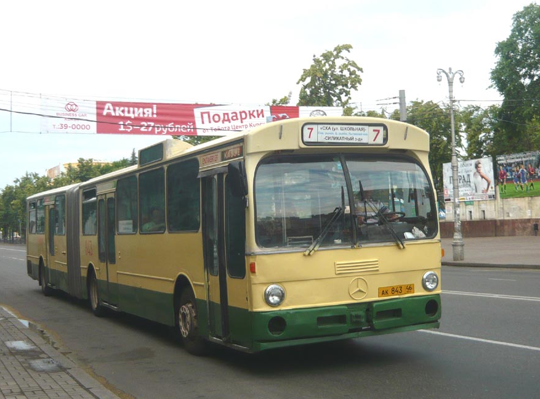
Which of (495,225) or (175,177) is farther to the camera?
(495,225)

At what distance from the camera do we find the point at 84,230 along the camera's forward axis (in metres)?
15.7

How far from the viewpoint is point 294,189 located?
320 inches

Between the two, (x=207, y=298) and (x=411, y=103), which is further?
(x=411, y=103)

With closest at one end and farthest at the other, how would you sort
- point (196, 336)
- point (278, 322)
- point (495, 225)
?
point (278, 322), point (196, 336), point (495, 225)

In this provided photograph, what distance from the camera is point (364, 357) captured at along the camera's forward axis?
913cm

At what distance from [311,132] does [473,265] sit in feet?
71.4

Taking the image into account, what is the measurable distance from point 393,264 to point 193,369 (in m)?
2.77

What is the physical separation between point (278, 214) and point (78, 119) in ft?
79.8

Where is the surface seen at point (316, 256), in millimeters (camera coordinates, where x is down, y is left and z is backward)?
(630, -520, -8104)

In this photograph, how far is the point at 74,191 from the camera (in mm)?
16798

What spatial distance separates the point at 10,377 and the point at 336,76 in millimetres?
46726

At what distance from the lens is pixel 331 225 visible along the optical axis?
26.9 ft

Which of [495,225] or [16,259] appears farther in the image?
[495,225]

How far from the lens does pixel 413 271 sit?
8.69 metres

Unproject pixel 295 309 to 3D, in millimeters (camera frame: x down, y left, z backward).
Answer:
(1203, -282, -7952)

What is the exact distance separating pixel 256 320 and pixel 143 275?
14.1ft

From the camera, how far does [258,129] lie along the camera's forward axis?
8.16 m

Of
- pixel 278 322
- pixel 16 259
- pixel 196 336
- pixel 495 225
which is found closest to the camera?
pixel 278 322

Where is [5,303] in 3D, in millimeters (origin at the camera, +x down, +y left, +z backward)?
(2630, 6692, -18255)

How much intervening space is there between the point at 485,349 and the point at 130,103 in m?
24.5

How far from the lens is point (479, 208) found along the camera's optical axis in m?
62.2

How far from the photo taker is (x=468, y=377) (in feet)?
25.1
